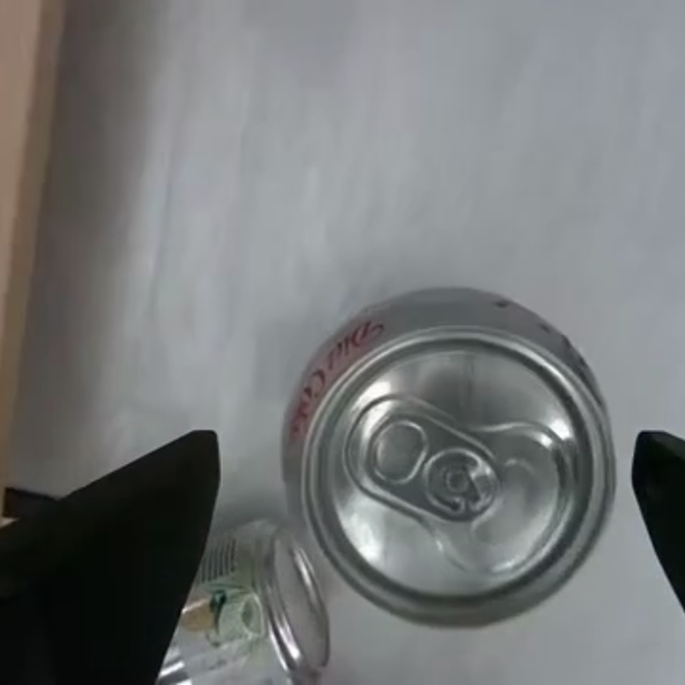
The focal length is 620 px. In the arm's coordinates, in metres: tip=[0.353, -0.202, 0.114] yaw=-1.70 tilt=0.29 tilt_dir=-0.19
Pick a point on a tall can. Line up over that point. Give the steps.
Tall can: pixel (450, 446)
Going straight down, the gripper lands at: (422, 456)
Error right in the image: about 0.005 m
Error up in the image: about 0.003 m
Image right, in the arm's axes = (cos(yaw), sin(yaw)) = (cos(-1.70), sin(-1.70)) = (-0.129, -0.992)
Image up, in the arm's axes = (-sin(yaw), cos(yaw)) = (0.992, -0.129)
Move = error right * image right + error up * image up = 0.005 * (-0.129, -0.992) + 0.003 * (0.992, -0.129) = (0.002, -0.005) m
Target = tip + move = (0.353, -0.202) + (0.002, -0.005) = (0.355, -0.207) m
Length of the move = sqrt(0.002^2 + (-0.005)^2) = 0.005 m
Lined up before moving (within 0.02 m)? 0.005 < 0.02, so yes
